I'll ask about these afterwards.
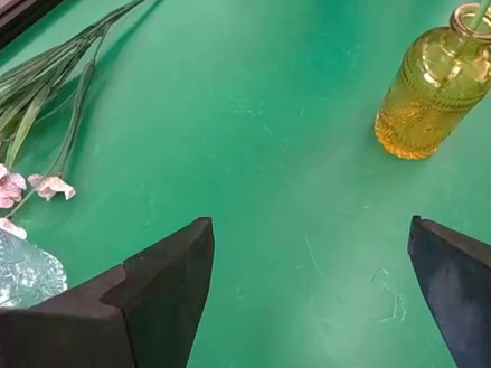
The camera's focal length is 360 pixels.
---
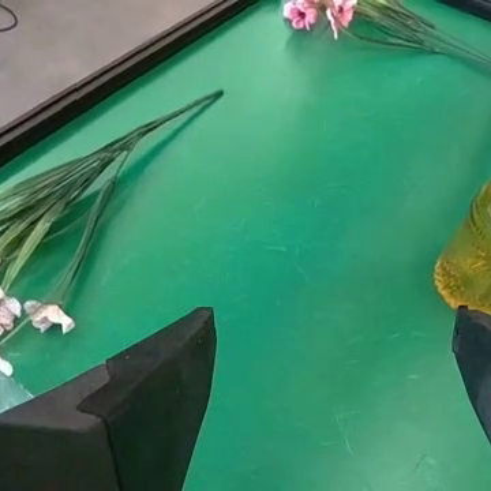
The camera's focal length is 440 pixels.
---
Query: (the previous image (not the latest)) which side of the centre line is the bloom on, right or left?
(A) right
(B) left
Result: B
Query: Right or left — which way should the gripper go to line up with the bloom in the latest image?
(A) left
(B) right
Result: A
